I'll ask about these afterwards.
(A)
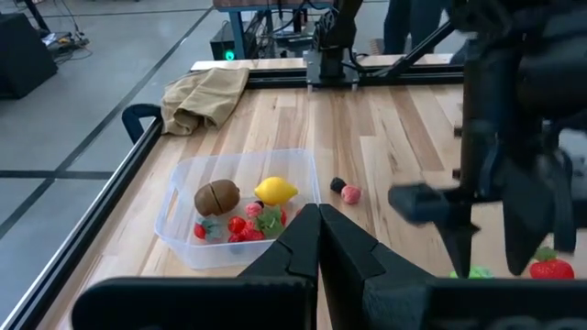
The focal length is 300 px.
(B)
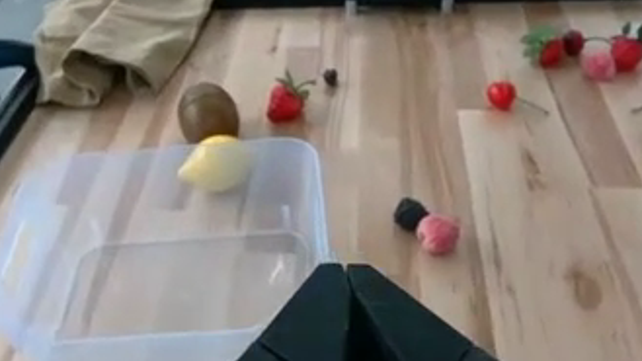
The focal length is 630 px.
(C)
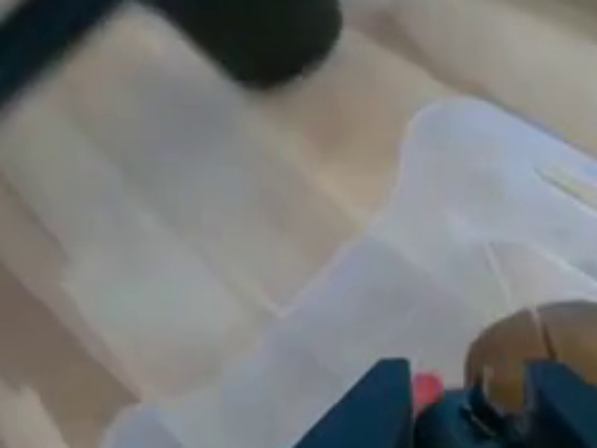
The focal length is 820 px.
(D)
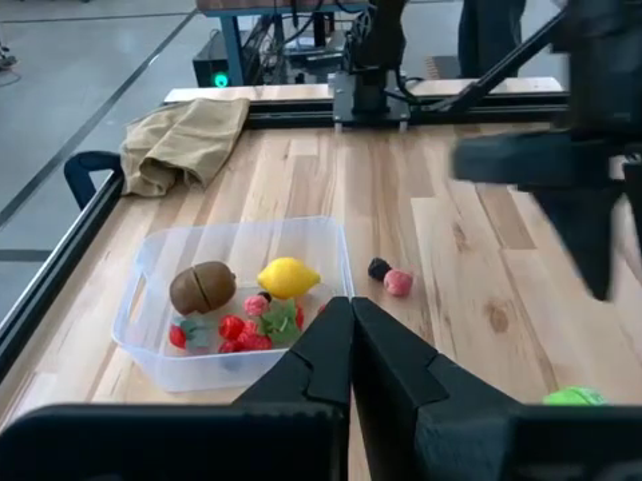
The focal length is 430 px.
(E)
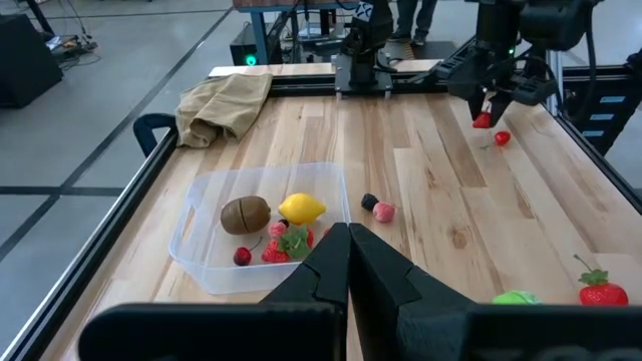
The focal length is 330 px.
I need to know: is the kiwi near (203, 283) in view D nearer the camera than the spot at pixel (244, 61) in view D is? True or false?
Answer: True
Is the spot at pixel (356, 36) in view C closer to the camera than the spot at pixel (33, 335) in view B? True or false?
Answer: False
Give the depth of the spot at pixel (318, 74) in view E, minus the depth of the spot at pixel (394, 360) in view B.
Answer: 29.1 inches
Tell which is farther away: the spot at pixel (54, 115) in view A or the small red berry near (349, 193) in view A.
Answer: The spot at pixel (54, 115) in view A
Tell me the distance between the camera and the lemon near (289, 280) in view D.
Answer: Roughly 16.8 inches
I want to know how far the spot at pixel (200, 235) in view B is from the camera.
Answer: Roughly 18.4 inches
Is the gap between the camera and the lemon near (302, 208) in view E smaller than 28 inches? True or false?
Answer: True
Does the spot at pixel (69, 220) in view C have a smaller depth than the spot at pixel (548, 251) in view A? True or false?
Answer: False
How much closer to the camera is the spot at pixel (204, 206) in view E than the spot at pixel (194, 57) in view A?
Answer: 104.4 inches
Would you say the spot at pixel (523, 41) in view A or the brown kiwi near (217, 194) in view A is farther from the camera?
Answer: The brown kiwi near (217, 194) in view A
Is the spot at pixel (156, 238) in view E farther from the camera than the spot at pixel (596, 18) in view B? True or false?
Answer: False
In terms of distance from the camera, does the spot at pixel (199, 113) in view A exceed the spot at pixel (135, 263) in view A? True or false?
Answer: True
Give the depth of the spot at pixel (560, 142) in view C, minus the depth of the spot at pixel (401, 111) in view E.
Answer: -12.3 inches
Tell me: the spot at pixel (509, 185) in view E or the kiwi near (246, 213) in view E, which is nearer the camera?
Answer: The kiwi near (246, 213) in view E
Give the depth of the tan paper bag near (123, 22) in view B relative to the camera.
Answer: Roughly 26.1 inches
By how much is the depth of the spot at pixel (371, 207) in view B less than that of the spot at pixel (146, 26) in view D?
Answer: 145.0 inches
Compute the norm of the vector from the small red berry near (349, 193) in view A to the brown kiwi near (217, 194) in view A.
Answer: Roughly 7.8 inches
